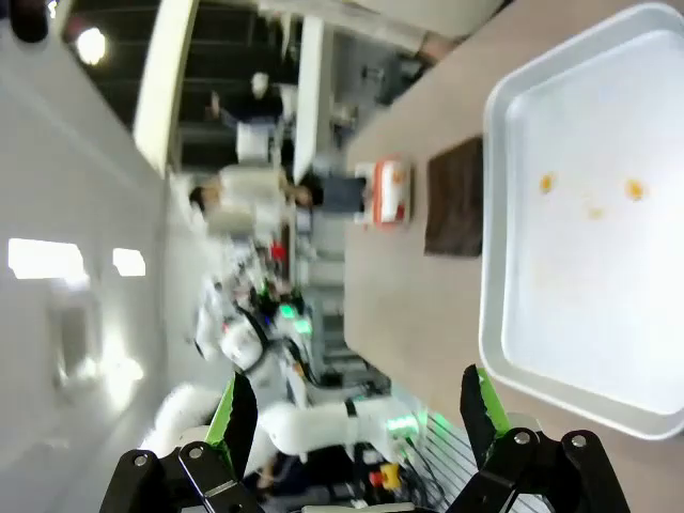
What's the depth of the point at (220, 130) in this frame? Give it in centimeters.
The point at (220, 130) sits about 590.9 cm away.
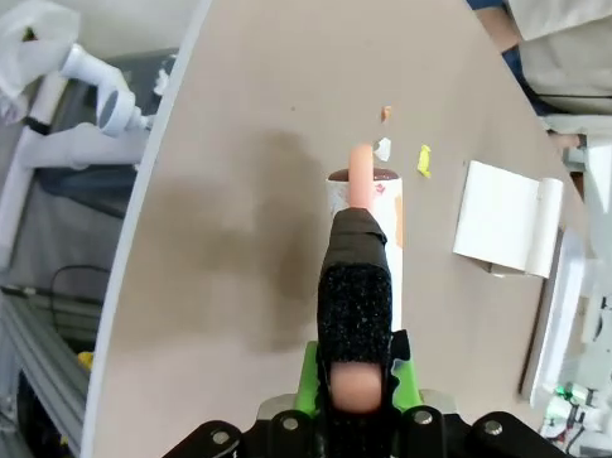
What's the depth of the point at (482, 73) in this frame? Give it in centimeters.
The point at (482, 73) sits about 47.6 cm away.
